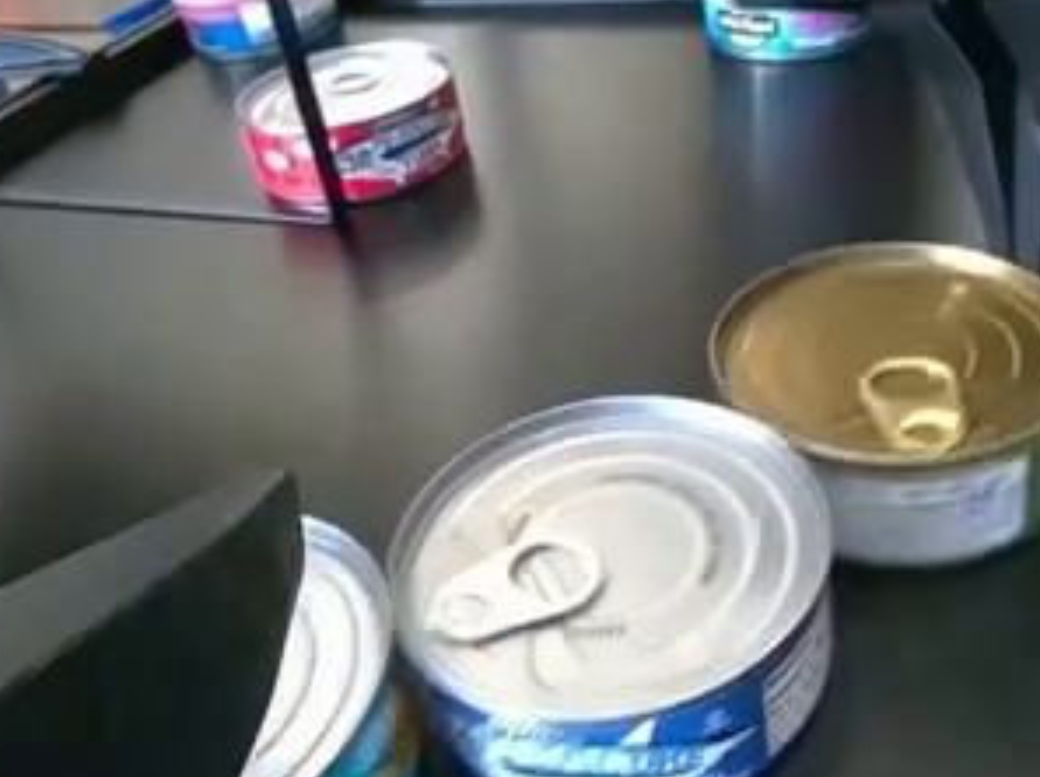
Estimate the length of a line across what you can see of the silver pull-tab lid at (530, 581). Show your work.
Physical size ≈ 3.3 cm
Edges: (428, 613), (599, 561)
Size in the image = sqrt((599 - 428)^2 + (613 - 561)^2) = 179 px
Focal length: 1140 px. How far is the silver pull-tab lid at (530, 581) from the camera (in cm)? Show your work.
Distance = focal length * physical size / size in the image = 1140 * 3.3 / 179 = 21.0 cm
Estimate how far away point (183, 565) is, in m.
0.084
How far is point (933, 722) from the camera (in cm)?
21.4
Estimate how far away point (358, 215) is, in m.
0.433
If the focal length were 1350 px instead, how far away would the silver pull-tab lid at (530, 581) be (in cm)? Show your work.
Distance = focal length * physical size / size in the image = 1350 * 3.3 / 179 = 24.9 cm
